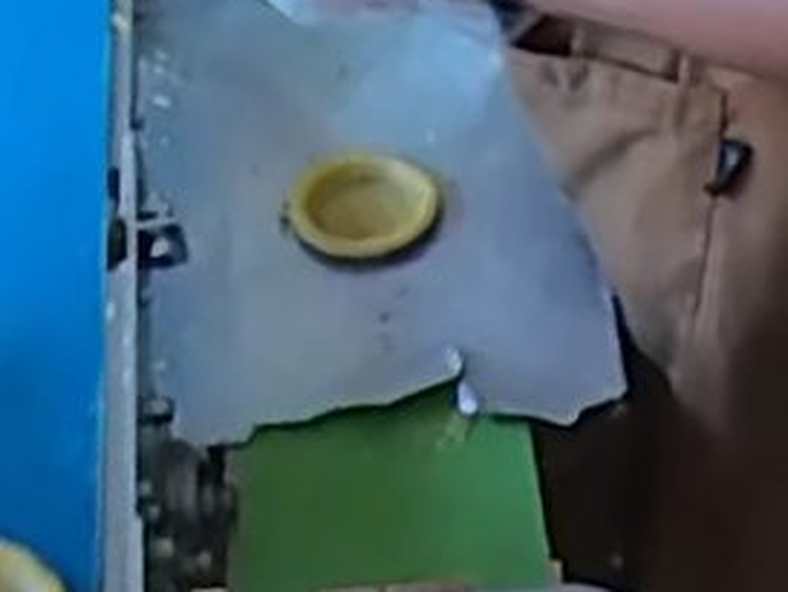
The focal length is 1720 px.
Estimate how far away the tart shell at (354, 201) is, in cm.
87.6
